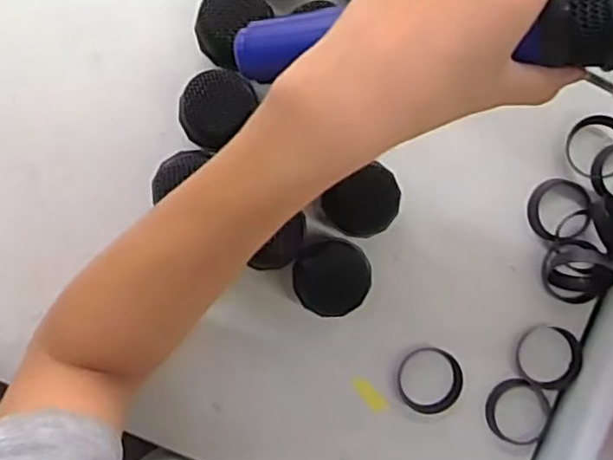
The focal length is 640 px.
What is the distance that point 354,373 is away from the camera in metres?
0.44

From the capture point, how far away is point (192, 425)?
427 millimetres

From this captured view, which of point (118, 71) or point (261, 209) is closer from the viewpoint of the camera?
point (261, 209)

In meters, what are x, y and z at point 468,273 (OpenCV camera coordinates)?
(0.113, 0.030, 0.441)

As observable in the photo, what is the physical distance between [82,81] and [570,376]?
383mm

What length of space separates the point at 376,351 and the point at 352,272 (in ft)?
0.23

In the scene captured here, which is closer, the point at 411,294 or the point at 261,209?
the point at 261,209

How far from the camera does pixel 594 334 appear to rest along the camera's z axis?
430 mm

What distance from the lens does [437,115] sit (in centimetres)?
25.9

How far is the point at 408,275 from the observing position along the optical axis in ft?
1.43

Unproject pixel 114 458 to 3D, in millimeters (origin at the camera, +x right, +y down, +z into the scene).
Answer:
(-92, 110, 315)

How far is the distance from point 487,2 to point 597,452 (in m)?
0.31

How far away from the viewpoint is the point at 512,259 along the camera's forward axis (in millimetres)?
442

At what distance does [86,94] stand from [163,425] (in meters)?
0.22

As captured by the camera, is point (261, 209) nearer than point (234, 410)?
Yes

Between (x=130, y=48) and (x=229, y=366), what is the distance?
0.714 ft

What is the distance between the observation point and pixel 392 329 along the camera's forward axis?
0.44 meters

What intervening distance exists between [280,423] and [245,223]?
0.676 feet

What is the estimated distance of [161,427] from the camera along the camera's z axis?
0.42 metres

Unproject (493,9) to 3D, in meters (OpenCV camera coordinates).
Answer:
(0.071, -0.084, 0.238)

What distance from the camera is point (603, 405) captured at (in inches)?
16.25
